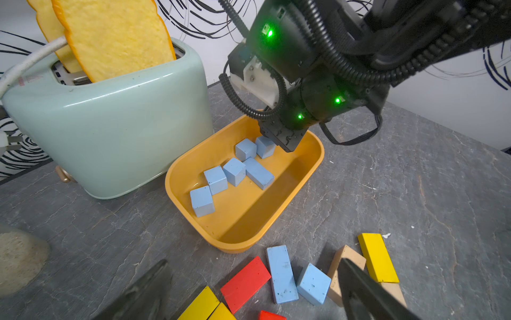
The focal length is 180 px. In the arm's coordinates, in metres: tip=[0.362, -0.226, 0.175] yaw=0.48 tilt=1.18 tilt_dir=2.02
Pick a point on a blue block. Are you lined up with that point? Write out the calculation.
Blue block: at (283, 279)
Where the gripper would land if lowered straight down: (244, 296)
Error right in the picture ≈ 0.049 m
Error up in the picture ≈ 0.018 m
Picture right, in the arm's axes = (cos(yaw), sin(yaw)) = (cos(0.48), sin(0.48)) = (0.887, 0.462)
Picture up, in the arm's axes = (-sin(yaw), cos(yaw)) = (-0.462, 0.887)
Move = error right × picture right + error up × picture up = 0.049 × (0.887, 0.462) + 0.018 × (-0.462, 0.887) = (0.035, 0.039) m
New position = tip + move = (0.362, -0.226) + (0.035, 0.039) = (0.397, -0.187) m
Distance to move = √(0.035² + 0.039²) = 0.052 m
Lined up (within 0.02 m)? 0.052 ≥ 0.02, so no
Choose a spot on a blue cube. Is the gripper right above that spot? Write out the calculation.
Blue cube: at (201, 197)
Where the gripper would land if lowered straight down: (244, 296)
Error right in the picture ≈ -0.070 m
Error up in the picture ≈ 0.112 m
Picture right, in the arm's axes = (cos(yaw), sin(yaw)) = (cos(0.48), sin(0.48)) = (0.887, 0.462)
Picture up, in the arm's axes = (-sin(yaw), cos(yaw)) = (-0.462, 0.887)
Move = error right × picture right + error up × picture up = -0.070 × (0.887, 0.462) + 0.112 × (-0.462, 0.887) = (-0.114, 0.067) m
New position = tip + move = (0.362, -0.226) + (-0.114, 0.067) = (0.248, -0.159) m
Distance to move = √((-0.114)² + 0.067²) = 0.132 m
Lined up (within 0.02 m)? 0.132 ≥ 0.02, so no
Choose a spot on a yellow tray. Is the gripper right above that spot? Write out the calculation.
Yellow tray: at (249, 208)
Where the gripper would land if lowered straight down: (244, 296)
Error right in the picture ≈ 0.004 m
Error up in the picture ≈ 0.113 m
Picture right, in the arm's axes = (cos(yaw), sin(yaw)) = (cos(0.48), sin(0.48)) = (0.887, 0.462)
Picture up, in the arm's axes = (-sin(yaw), cos(yaw)) = (-0.462, 0.887)
Move = error right × picture right + error up × picture up = 0.004 × (0.887, 0.462) + 0.113 × (-0.462, 0.887) = (-0.049, 0.102) m
New position = tip + move = (0.362, -0.226) + (-0.049, 0.102) = (0.313, -0.124) m
Distance to move = √((-0.049)² + 0.102²) = 0.113 m
Lined up (within 0.02 m)? 0.113 ≥ 0.02, so no
